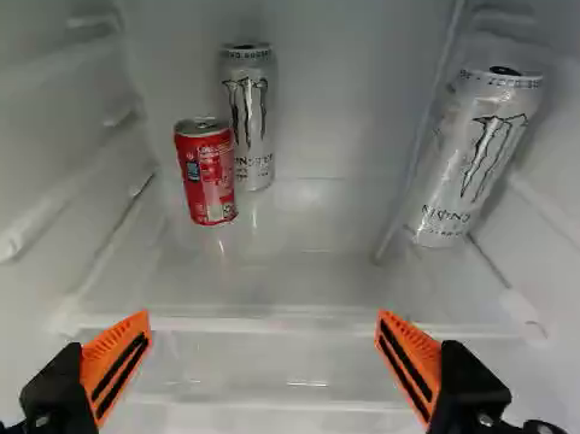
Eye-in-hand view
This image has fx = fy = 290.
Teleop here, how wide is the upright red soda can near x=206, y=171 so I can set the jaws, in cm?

5.1 cm

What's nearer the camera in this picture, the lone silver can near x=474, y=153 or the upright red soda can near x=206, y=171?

The lone silver can

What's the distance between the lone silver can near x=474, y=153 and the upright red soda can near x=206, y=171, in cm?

22.5 cm

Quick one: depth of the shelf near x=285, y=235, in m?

0.497 m

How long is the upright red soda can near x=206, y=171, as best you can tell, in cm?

10.7 cm

